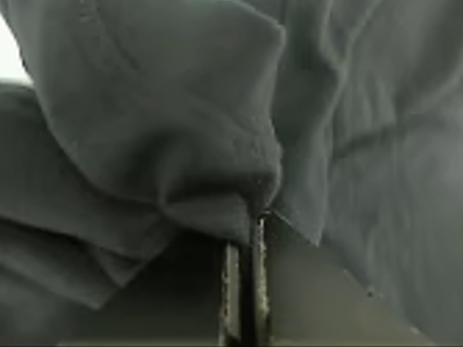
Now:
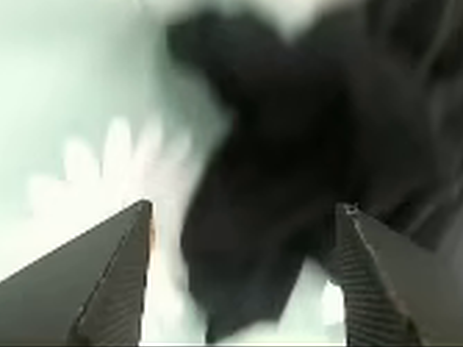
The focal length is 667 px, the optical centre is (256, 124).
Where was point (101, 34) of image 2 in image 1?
out of view
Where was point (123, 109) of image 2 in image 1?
out of view
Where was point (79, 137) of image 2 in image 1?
out of view
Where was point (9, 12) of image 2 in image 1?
out of view
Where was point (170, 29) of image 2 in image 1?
out of view
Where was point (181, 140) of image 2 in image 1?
out of view
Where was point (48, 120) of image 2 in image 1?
out of view
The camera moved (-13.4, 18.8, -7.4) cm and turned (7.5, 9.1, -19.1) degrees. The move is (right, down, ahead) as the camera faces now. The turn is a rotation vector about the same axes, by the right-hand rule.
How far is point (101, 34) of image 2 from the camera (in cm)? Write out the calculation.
Same point in image 1: out of view, so can't triangulate
Depth ≈ 26.3 cm
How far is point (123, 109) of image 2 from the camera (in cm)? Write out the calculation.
Same point in image 1: out of view, so can't triangulate
Depth ≈ 28.0 cm
